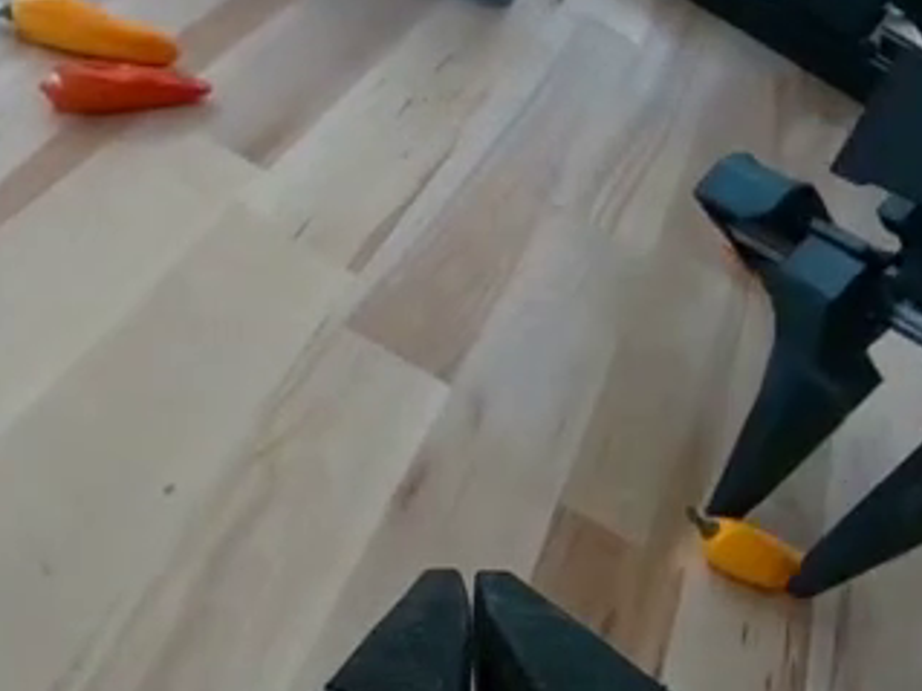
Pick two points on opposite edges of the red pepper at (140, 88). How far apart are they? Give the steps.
Real span ≈ 5.6 cm
Endpoints: (41, 88), (209, 88)
Span in the image = 209 - 41 = 168 px
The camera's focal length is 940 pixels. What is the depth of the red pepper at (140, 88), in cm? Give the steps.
Depth = focal length · real span / span in the image = 940 · 5.6 / 168 = 31.3 cm
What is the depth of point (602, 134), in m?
0.410
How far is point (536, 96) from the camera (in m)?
0.408
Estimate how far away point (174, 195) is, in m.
0.294
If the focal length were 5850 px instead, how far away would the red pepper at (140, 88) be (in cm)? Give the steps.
Depth = focal length · real span / span in the image = 5850 · 5.6 / 168 = 195.0 cm
